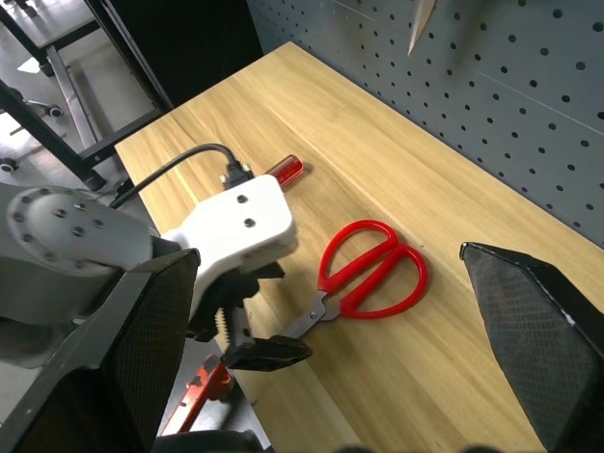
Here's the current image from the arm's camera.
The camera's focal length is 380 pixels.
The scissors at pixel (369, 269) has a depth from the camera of 33 centimetres.
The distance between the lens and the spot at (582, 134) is 25 centimetres.
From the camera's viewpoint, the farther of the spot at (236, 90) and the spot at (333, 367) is the spot at (236, 90).
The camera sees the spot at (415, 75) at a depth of 37 centimetres.
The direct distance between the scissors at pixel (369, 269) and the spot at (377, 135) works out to 16 centimetres.
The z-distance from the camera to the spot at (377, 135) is 42 centimetres.
